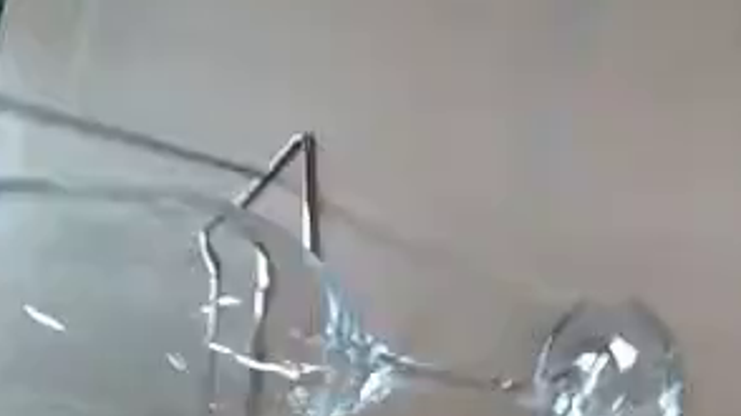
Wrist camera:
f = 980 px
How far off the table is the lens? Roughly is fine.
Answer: 0.22 m.
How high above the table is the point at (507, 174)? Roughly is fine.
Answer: 0.00 m.
